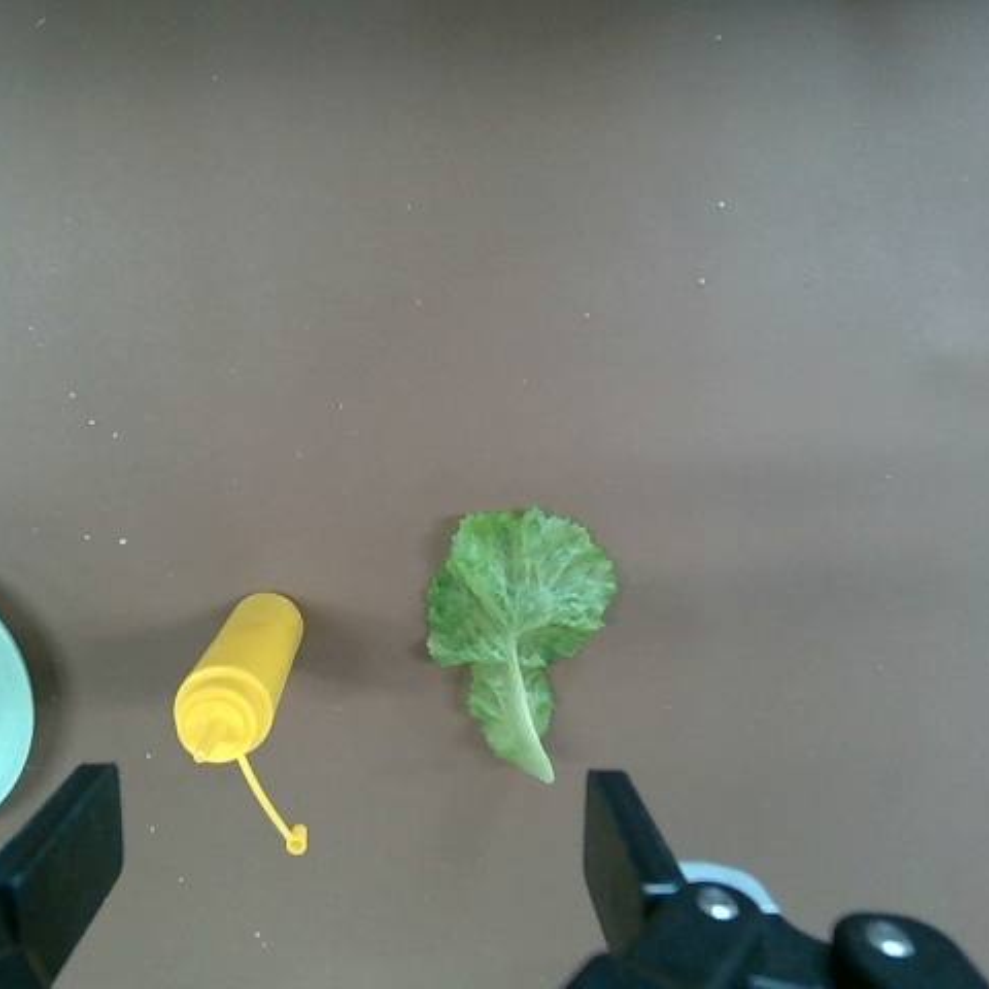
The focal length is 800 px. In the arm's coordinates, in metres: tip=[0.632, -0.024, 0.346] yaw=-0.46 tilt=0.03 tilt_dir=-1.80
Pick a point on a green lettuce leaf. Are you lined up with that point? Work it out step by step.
Green lettuce leaf: pixel (524, 586)
Going straight down, the gripper lands at: (387, 513)
Error right in the image ≈ 0.085 m
Error up in the image ≈ -0.045 m
Image right, in the arm's axes = (cos(yaw), sin(yaw)) = (cos(-0.46), sin(-0.46)) = (0.896, -0.444)
Image up, in the arm's axes = (-sin(yaw), cos(yaw)) = (0.444, 0.896)
Move = error right × image right + error up × image up = 0.085 × (0.896, -0.444) + (-0.045) × (0.444, 0.896) = (0.056, -0.078) m
Goal = tip + move = (0.632, -0.024) + (0.056, -0.078) = (0.688, -0.102) m
Length of the move = √(0.056² + (-0.078)²) = 0.096 m
Lined up (within 0.02 m)? 0.096 ≥ 0.02, so no
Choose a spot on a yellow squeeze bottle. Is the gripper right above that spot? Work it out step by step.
Yellow squeeze bottle: pixel (227, 701)
Going straight down, the gripper lands at: (387, 513)
Error right in the image ≈ -0.073 m
Error up in the image ≈ -0.063 m
Image right, in the arm's axes = (cos(yaw), sin(yaw)) = (cos(-0.46), sin(-0.46)) = (0.896, -0.444)
Image up, in the arm's axes = (-sin(yaw), cos(yaw)) = (0.444, 0.896)
Move = error right × image right + error up × image up = -0.073 × (0.896, -0.444) + (-0.063) × (0.444, 0.896) = (-0.093, -0.024) m
Goal = tip + move = (0.632, -0.024) + (-0.093, -0.024) = (0.539, -0.048) m
Length of the move = √((-0.093)² + (-0.024)²) = 0.096 m
Lined up (within 0.02 m)? 0.096 ≥ 0.02, so no
